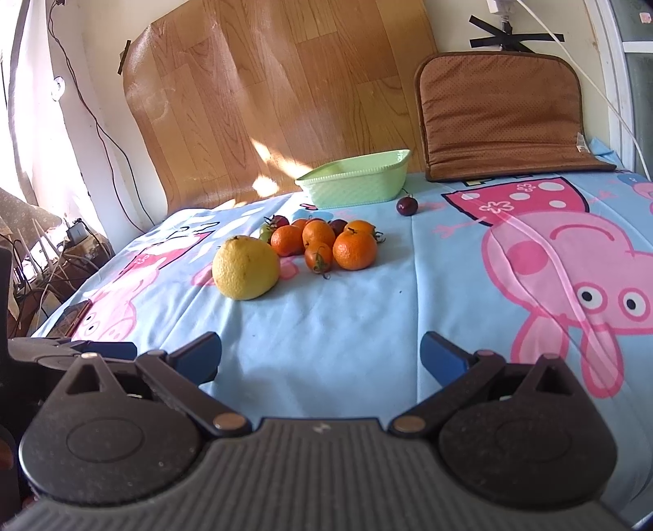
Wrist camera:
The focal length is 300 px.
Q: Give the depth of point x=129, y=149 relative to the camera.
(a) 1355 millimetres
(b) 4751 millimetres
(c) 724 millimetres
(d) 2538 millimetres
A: (c) 724 millimetres
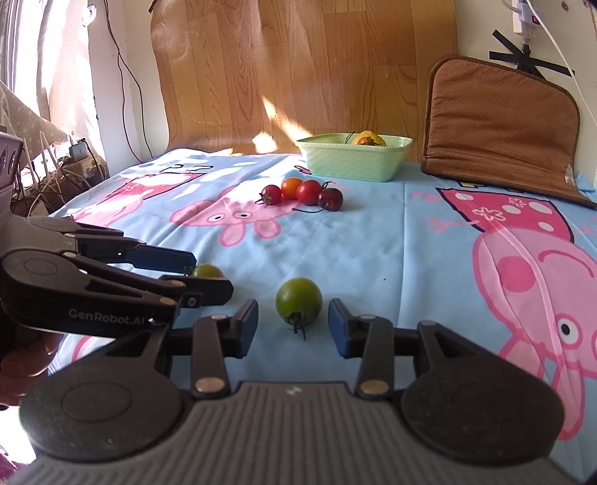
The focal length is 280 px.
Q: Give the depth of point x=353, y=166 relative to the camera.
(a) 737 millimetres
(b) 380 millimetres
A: (b) 380 millimetres
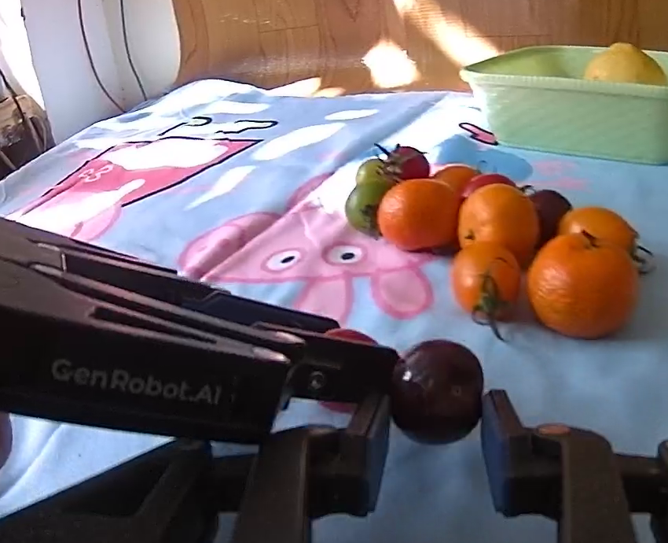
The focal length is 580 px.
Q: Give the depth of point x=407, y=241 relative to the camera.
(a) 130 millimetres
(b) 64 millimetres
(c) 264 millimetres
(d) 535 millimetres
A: (c) 264 millimetres
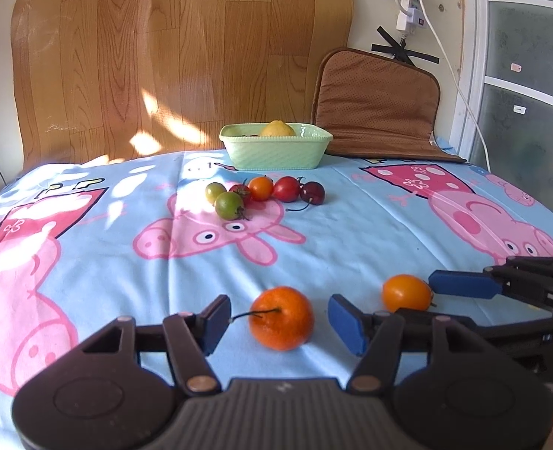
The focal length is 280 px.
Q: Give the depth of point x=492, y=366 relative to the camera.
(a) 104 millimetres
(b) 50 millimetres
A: (b) 50 millimetres
